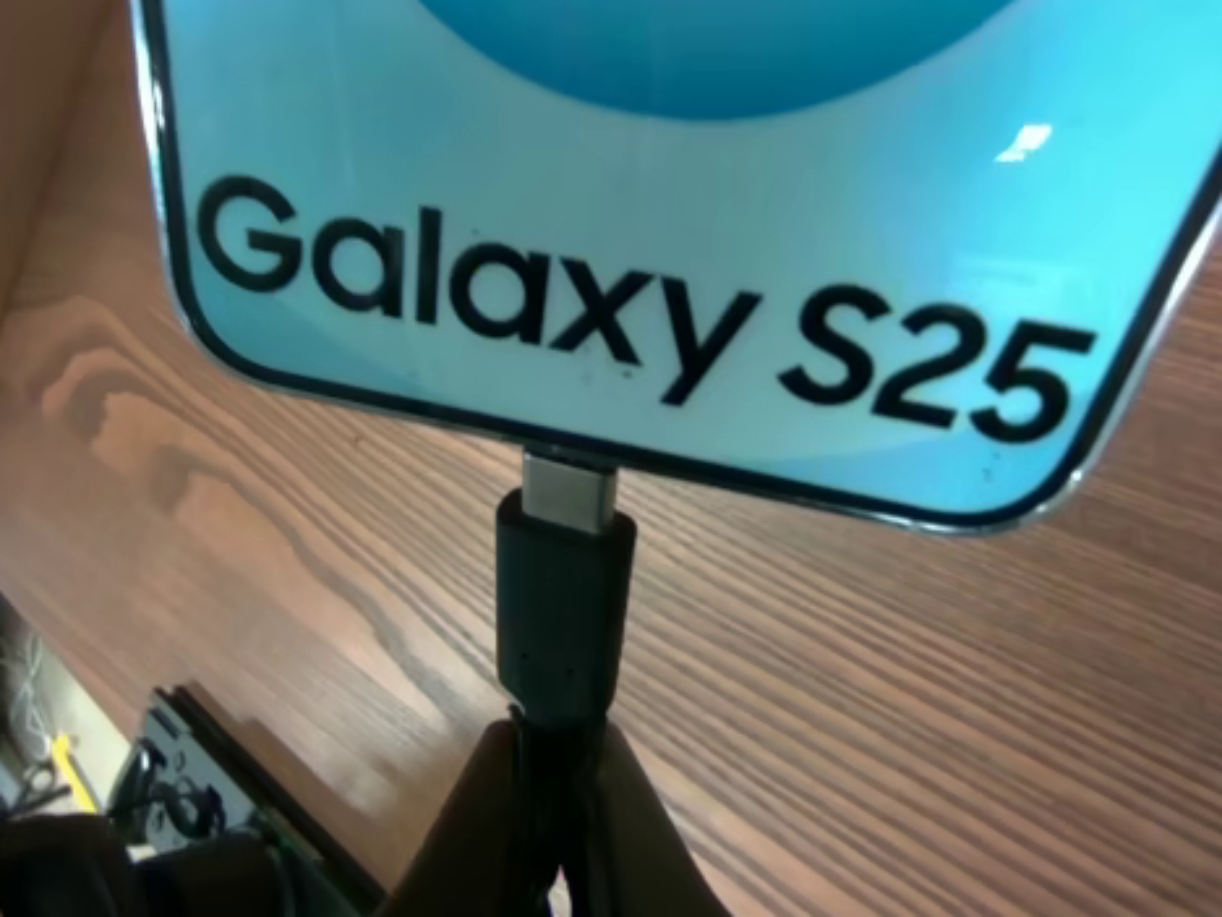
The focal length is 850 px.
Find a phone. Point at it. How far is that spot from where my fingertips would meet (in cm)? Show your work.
Where the fingertips would meet: at (553, 760), depth ~ 9.5 cm
Phone: at (758, 239), depth ~ 5.7 cm
Ahead = object depth - fingertip depth = 5.7 - 9.5 = -3.8 cm
Right of the fingertips ~ 1.4 cm
Down from the fingertips ~ -4.9 cm
Straight-line distance = sqrt(ahead**2 + right**2 + down**2) = sqrt((-3.8)**2 + 1.4**2 + (-4.9)**2) = 6.4 cm
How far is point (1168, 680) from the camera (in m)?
0.25
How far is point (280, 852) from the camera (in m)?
0.41
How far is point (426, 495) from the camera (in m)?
0.43
